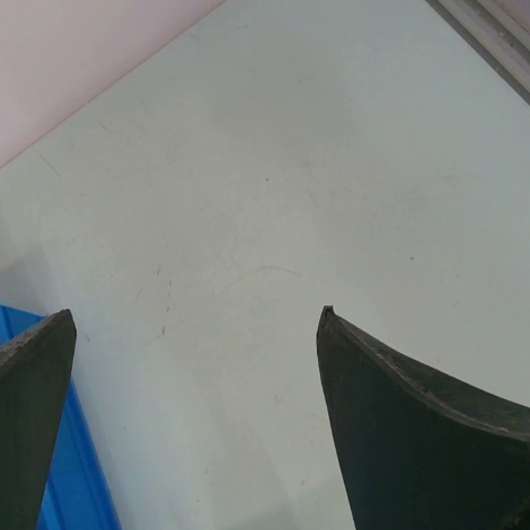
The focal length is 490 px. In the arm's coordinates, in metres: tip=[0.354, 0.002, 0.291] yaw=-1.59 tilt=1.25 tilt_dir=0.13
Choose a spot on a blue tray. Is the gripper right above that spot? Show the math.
Blue tray: pixel (77, 513)
Spot straight below the gripper: (338, 390)
Offset right in the image ≈ -0.210 m
Offset up in the image ≈ -0.095 m
Image right, in the arm's axes = (cos(yaw), sin(yaw)) = (cos(-1.59), sin(-1.59)) = (-0.019, -1.000)
Image up, in the arm's axes = (-sin(yaw), cos(yaw)) = (1.000, -0.019)
Move = offset right × image right + offset up × image up = -0.210 × (-0.019, -1.000) + (-0.095) × (1.000, -0.019) = (-0.091, 0.212) m
New position = tip + move = (0.354, 0.002) + (-0.091, 0.212) = (0.263, 0.214) m
Distance to move = √((-0.091)² + 0.212²) = 0.231 m
Lined up (within 0.02 m)? 0.231 ≥ 0.02, so no
